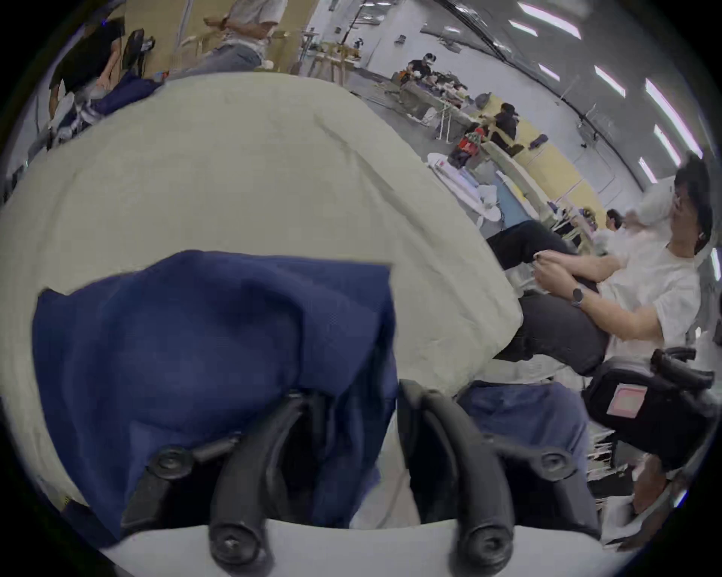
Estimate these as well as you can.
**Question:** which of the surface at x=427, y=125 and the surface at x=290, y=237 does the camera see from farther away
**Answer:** surface at x=427, y=125

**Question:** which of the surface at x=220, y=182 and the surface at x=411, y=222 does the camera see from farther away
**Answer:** surface at x=411, y=222

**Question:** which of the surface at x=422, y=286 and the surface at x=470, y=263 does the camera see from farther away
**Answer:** surface at x=470, y=263

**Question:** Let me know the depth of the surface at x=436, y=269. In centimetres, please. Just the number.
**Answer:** 24.4

